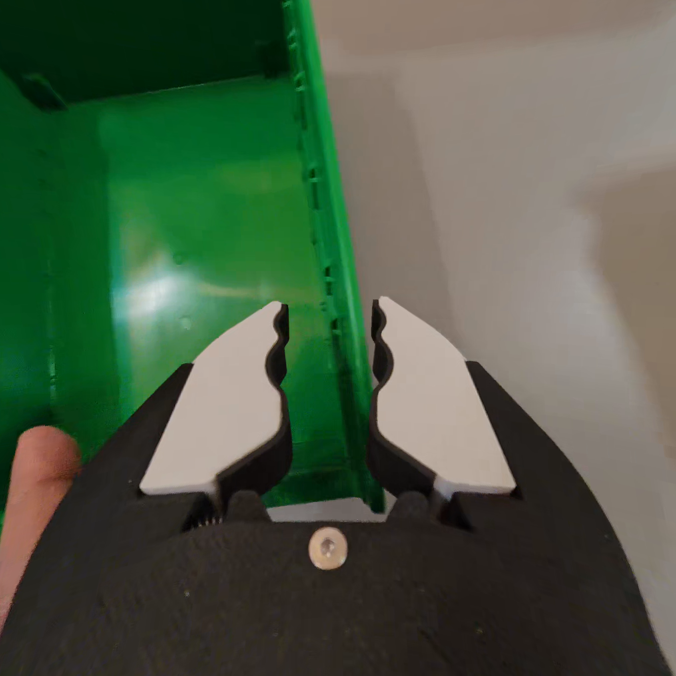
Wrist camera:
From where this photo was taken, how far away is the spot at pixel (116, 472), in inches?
about 2.6 inches

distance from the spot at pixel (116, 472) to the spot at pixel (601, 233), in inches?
about 11.2 inches

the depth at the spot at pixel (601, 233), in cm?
about 21.7 centimetres

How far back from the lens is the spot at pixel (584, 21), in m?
about 0.232 metres

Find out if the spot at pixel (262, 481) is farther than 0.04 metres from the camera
yes

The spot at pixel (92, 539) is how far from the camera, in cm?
about 5.5 centimetres

